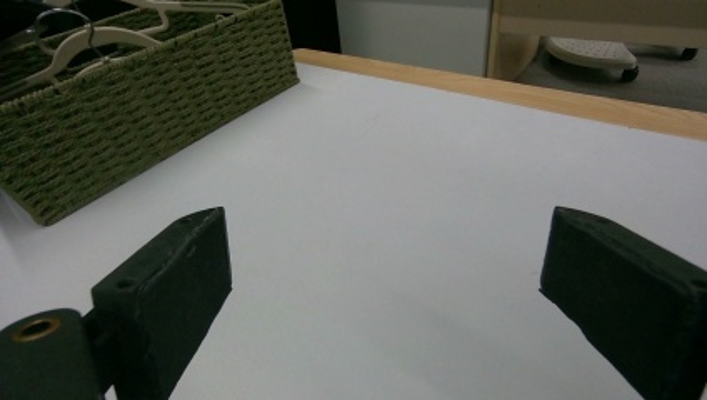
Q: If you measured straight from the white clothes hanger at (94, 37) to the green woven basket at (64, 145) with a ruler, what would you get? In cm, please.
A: My estimate is 18.0 centimetres.
